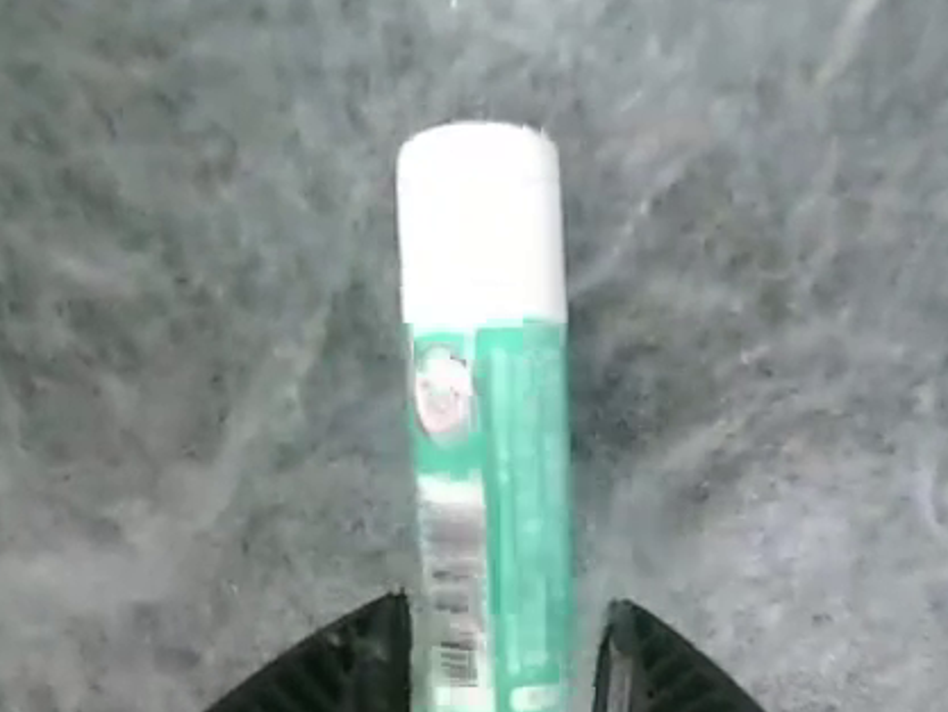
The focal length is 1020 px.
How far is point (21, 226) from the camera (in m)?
0.13
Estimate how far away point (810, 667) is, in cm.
16.7
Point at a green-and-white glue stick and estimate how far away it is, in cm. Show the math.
Pixel: (487, 426)
Endpoints: (414, 477), (569, 470)
Size in pixels = sqrt((569 - 414)^2 + (477 - 470)^2) = 155 px
True size: about 1.9 cm
Distance = focal length * true size / size in pixels = 1020 * 1.9 / 155 = 12.5 cm
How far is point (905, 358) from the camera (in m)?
0.14
